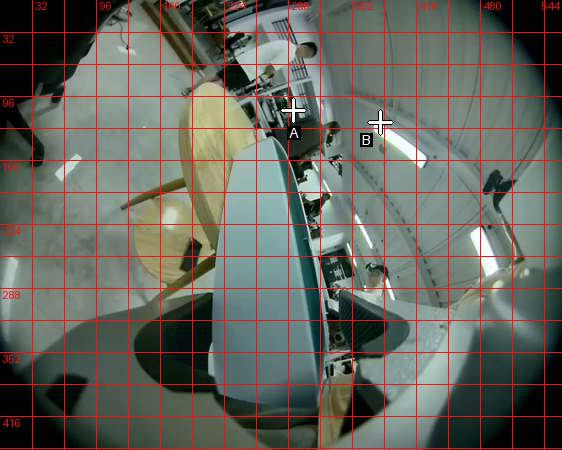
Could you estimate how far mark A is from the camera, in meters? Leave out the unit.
2.34
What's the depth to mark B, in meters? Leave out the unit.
2.23
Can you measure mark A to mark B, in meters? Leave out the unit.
2.11
